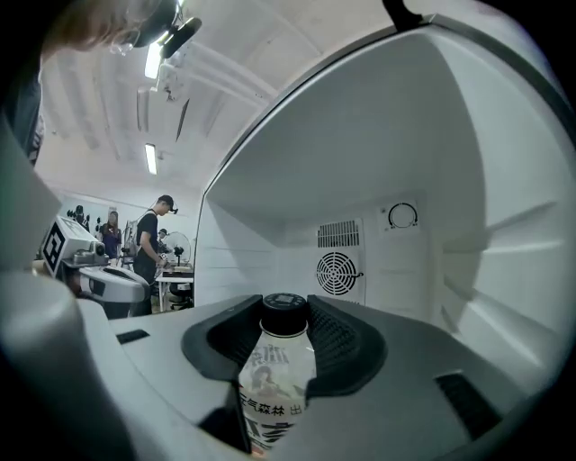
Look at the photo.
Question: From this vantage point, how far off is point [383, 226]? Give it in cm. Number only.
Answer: 20.2

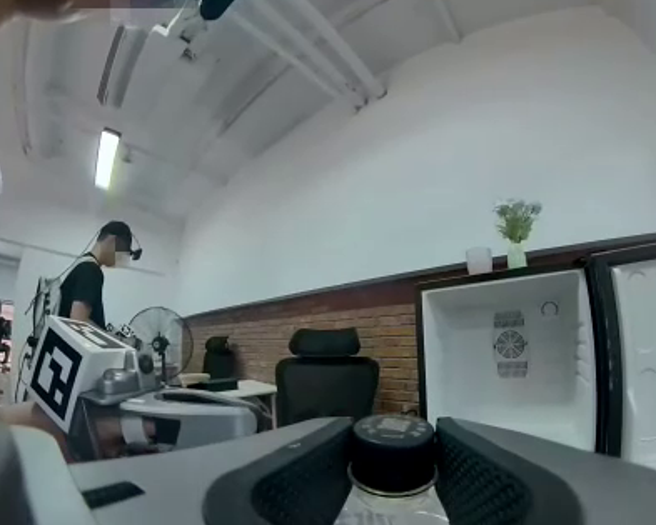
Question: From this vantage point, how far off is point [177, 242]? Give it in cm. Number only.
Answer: 441.3

